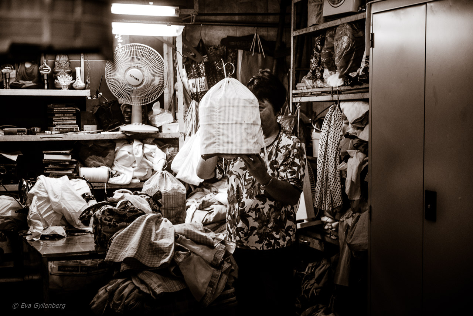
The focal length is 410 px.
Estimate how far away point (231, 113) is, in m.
1.929
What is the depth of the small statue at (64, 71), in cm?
430.9
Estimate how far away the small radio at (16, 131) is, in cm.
414.1
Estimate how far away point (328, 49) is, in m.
3.738
